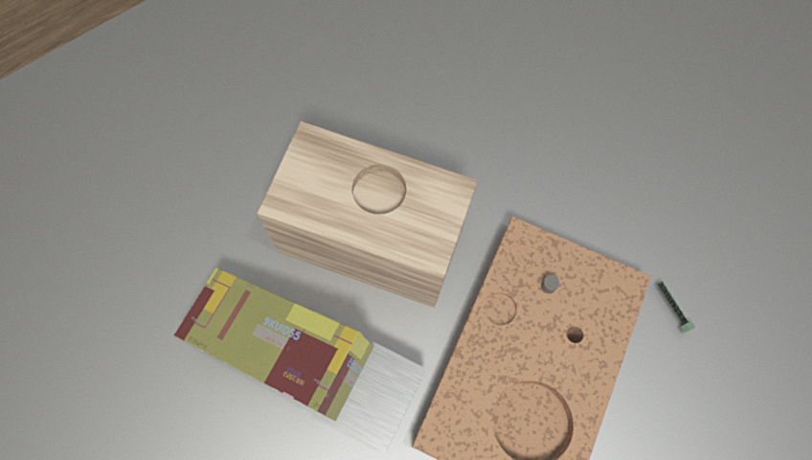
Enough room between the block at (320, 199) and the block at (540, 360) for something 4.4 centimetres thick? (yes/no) no
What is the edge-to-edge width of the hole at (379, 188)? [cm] 3.1 centimetres
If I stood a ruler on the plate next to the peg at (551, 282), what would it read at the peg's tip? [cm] 0.9 centimetres
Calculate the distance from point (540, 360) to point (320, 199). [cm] 16.5 centimetres
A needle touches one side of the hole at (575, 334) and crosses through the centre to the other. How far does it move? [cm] 1.1 centimetres
